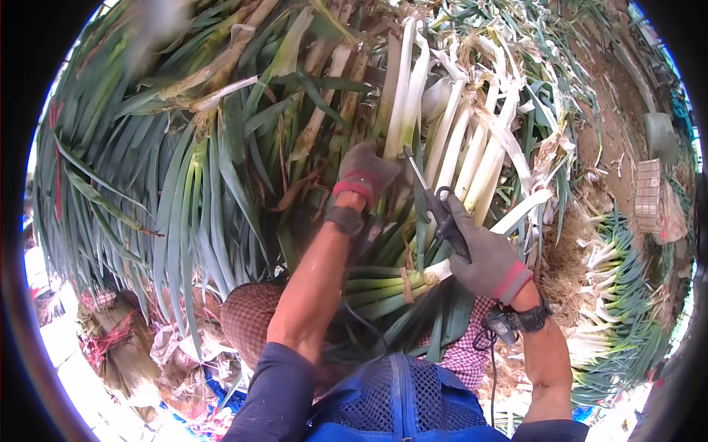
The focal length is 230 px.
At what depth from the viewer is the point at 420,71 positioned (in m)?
0.347

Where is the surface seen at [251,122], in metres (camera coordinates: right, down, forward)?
(-0.181, -0.157, 0.287)

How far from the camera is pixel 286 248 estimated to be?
42.7 centimetres

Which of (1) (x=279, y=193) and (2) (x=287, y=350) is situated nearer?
(2) (x=287, y=350)

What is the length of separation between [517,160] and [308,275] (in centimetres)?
43.2

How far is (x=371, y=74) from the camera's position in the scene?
1.455 ft

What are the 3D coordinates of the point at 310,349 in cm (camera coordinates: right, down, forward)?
(-7.4, 15.7, 24.5)

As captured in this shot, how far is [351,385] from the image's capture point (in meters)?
0.260

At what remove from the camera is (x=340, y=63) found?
0.334 m

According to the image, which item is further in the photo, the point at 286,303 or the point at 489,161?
the point at 489,161

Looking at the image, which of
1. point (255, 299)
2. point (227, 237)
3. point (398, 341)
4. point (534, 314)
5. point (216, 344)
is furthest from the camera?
point (216, 344)

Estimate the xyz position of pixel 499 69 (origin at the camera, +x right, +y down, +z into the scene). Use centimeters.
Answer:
(29.7, -35.5, 36.1)

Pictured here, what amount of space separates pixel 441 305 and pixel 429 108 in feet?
1.364

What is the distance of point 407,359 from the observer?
0.275m

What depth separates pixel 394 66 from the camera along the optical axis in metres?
0.377

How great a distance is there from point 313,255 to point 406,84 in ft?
1.153

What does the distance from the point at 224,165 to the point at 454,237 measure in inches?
14.45

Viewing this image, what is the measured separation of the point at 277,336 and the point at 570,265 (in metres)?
0.938

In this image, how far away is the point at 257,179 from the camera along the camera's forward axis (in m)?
0.357

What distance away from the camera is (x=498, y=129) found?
36.6 cm

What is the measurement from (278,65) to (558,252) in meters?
1.045

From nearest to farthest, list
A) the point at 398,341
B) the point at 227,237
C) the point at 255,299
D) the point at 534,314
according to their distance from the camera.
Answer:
the point at 534,314
the point at 255,299
the point at 227,237
the point at 398,341

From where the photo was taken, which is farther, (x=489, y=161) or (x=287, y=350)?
(x=489, y=161)
